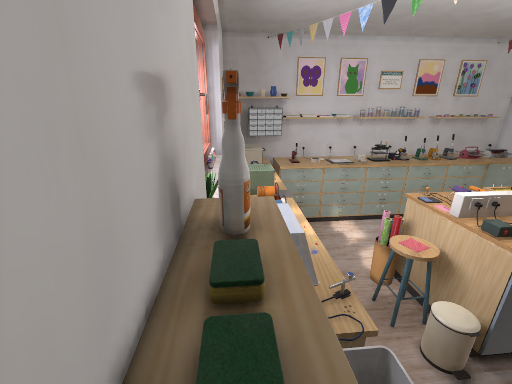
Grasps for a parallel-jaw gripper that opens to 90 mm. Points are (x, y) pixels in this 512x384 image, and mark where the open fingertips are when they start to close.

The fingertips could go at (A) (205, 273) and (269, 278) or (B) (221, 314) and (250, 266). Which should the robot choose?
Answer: A

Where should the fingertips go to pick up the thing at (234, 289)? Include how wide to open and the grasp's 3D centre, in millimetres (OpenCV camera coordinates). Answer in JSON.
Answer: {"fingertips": [[204, 275], [269, 271]], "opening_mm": 87, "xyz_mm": [-26, 110, 332]}

